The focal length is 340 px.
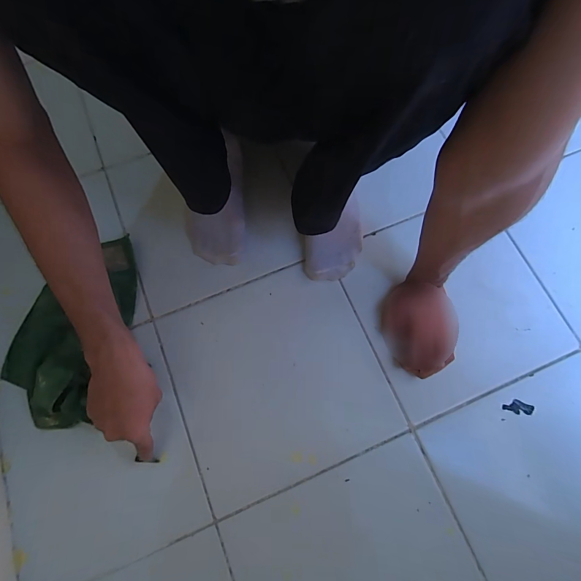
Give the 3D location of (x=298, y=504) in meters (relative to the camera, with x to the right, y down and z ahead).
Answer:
(0.011, 0.292, 0.467)

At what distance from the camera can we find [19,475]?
0.473 m

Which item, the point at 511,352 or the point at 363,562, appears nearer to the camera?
the point at 363,562

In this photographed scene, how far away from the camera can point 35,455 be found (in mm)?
483

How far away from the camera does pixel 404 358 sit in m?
0.504

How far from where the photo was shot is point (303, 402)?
506 millimetres

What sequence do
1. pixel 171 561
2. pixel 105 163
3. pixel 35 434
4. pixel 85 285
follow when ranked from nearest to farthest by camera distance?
1. pixel 85 285
2. pixel 171 561
3. pixel 35 434
4. pixel 105 163

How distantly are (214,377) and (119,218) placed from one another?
0.316 m

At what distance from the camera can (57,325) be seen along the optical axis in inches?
19.97

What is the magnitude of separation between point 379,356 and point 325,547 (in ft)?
0.872

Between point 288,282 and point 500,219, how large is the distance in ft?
1.043

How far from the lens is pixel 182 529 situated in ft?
1.489

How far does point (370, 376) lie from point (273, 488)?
0.209 meters

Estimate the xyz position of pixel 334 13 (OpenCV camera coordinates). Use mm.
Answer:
(40, -255, 314)

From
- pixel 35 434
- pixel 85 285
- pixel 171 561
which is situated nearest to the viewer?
pixel 85 285

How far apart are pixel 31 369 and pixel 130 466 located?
0.201 meters

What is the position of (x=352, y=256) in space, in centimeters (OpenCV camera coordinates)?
(10.0, -5.5, 55.2)

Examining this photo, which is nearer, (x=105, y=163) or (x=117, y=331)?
(x=117, y=331)

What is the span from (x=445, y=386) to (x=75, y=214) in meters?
0.539

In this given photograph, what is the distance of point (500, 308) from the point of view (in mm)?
552

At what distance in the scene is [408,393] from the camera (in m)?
0.509

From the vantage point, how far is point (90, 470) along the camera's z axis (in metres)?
0.476

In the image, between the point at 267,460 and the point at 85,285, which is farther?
the point at 267,460
